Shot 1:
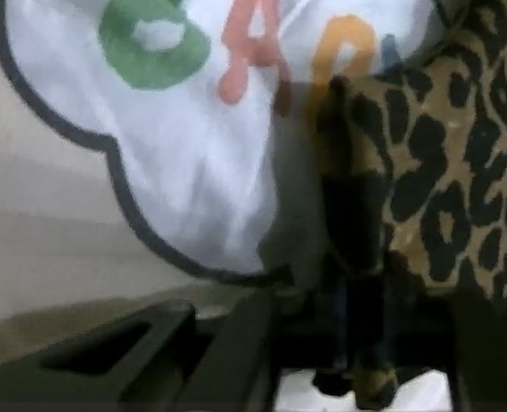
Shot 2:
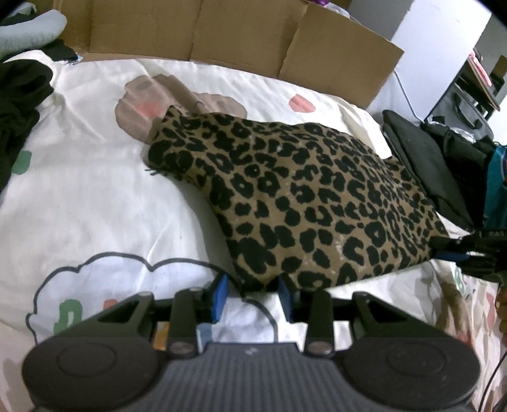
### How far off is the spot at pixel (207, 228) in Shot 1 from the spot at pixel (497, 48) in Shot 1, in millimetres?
approx 135 millimeters

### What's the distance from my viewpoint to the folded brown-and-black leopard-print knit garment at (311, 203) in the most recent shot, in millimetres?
Its depth is about 208 millimeters.

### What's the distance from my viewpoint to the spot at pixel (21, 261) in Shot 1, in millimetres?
It's about 112 millimeters away.

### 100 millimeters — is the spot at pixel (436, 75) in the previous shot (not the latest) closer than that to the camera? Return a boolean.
false

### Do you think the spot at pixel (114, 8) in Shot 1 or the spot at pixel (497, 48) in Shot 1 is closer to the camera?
The spot at pixel (114, 8) in Shot 1 is closer to the camera.

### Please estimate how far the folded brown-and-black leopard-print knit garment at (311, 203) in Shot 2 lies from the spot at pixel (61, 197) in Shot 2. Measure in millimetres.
Best guess: 237 millimeters.

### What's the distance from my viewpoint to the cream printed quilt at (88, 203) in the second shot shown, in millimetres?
172 millimeters.

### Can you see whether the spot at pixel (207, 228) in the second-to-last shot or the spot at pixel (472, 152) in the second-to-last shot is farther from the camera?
The spot at pixel (472, 152) in the second-to-last shot is more distant.

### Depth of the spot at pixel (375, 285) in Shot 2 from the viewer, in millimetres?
204 millimeters or so.

